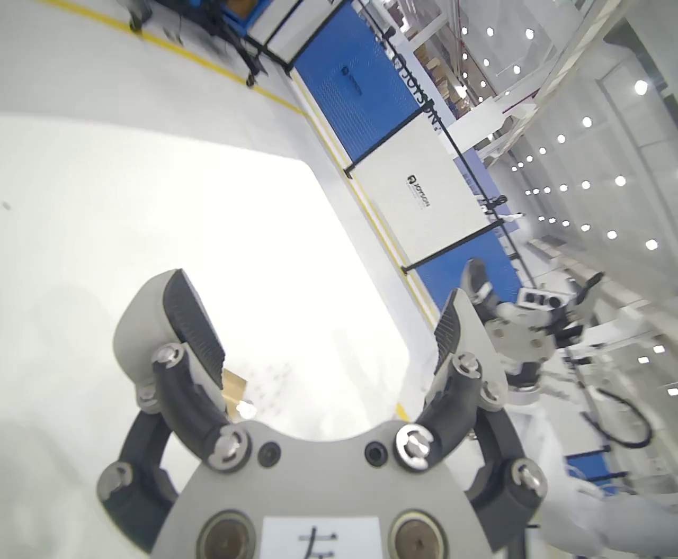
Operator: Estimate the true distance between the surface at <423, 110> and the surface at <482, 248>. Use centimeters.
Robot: Roughly 151 centimeters
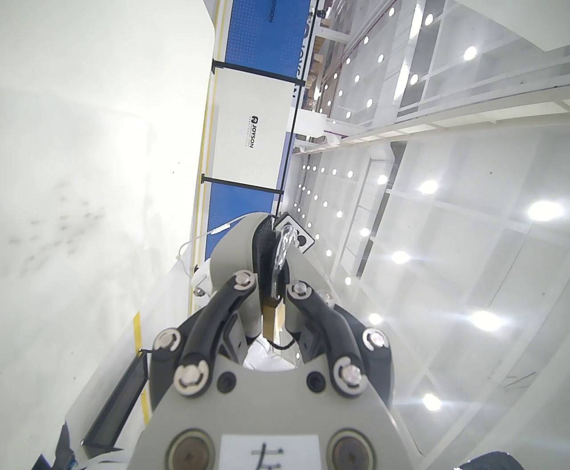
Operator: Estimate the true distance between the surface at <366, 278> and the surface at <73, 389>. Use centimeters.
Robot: Roughly 566 centimeters
